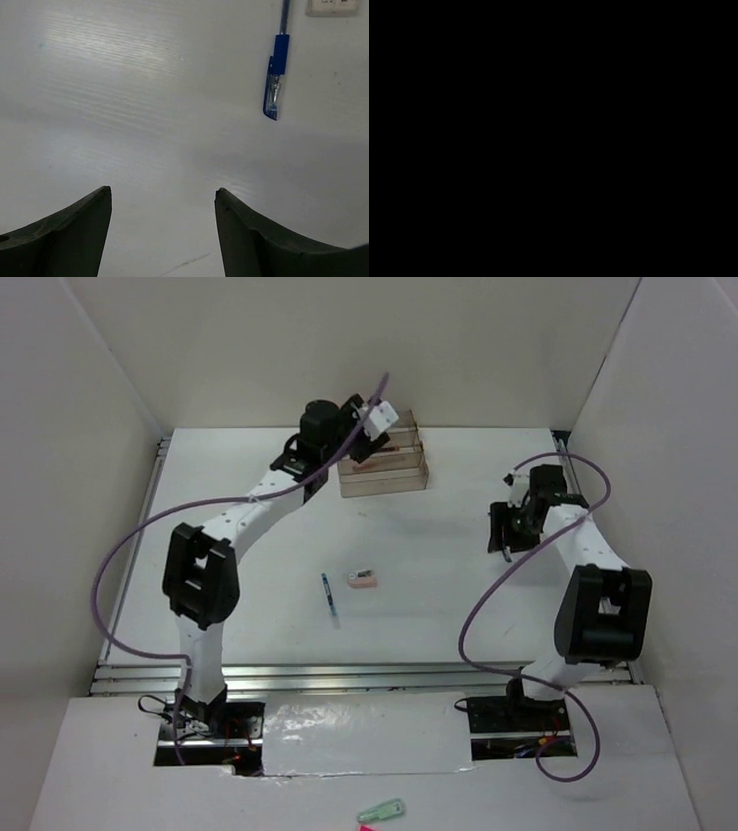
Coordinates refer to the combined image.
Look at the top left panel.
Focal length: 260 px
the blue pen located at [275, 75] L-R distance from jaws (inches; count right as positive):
+3.4
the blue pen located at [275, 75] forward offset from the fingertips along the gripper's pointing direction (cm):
10.4
